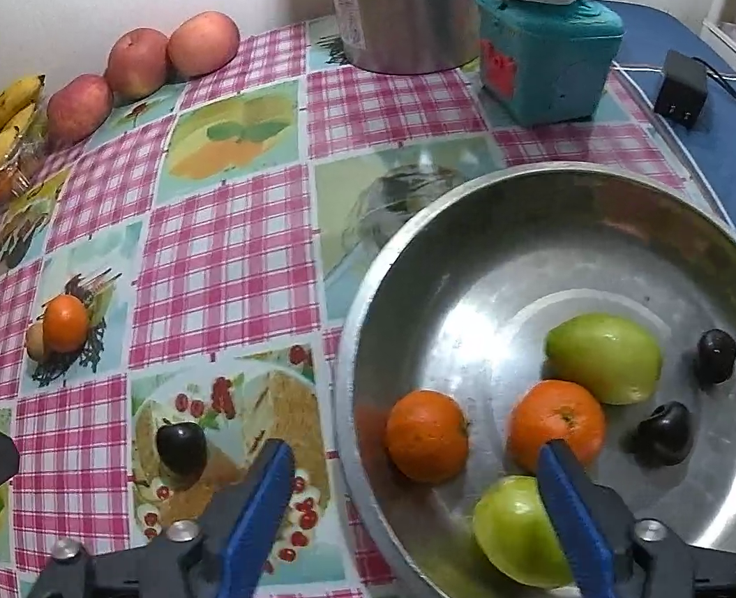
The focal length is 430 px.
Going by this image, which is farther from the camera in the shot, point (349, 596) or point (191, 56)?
point (191, 56)

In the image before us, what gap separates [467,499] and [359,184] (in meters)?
0.187

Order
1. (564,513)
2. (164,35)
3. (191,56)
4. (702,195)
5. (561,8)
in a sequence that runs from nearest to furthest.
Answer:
(564,513) → (561,8) → (702,195) → (191,56) → (164,35)

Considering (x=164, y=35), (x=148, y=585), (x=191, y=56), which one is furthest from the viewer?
(x=164, y=35)

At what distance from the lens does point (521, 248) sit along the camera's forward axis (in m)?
0.213

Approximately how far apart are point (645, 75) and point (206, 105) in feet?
1.291

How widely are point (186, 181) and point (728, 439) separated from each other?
1.230 ft

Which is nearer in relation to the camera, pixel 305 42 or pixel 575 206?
pixel 575 206

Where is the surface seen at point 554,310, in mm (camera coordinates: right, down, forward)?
(93, 5, 199)

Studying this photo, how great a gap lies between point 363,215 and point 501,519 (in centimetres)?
17.6

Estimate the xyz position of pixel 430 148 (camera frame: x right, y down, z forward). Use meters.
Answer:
(0.039, -0.098, 0.264)

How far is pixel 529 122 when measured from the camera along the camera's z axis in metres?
0.261

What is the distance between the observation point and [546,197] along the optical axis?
206mm

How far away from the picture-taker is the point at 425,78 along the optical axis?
0.308m

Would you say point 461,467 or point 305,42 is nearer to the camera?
point 461,467

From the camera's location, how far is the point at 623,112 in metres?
0.265

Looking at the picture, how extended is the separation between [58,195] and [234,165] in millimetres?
210

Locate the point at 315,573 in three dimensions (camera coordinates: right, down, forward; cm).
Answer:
(-2.6, 11.8, 15.9)

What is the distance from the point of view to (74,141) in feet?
1.213

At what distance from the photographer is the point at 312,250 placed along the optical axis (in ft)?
0.782

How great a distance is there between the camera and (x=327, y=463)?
0.599 feet

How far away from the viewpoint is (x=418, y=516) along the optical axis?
15.1cm

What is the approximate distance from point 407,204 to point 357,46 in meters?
0.171
